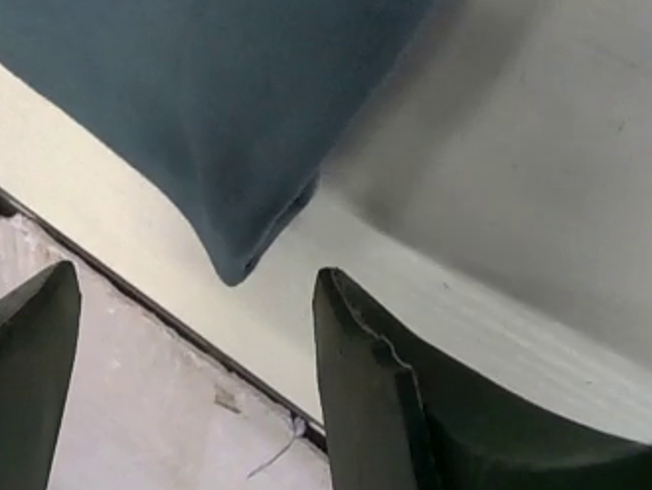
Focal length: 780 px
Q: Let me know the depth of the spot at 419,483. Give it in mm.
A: Roughly 73 mm
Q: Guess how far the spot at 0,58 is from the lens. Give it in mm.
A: Roughly 176 mm
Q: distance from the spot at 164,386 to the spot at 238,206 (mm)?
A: Roughly 112 mm
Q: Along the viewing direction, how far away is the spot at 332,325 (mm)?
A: Roughly 131 mm
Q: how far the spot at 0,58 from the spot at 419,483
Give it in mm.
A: Roughly 149 mm
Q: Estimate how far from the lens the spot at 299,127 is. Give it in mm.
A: Roughly 139 mm
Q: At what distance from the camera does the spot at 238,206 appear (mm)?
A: Roughly 153 mm
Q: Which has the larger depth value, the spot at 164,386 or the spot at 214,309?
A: The spot at 164,386
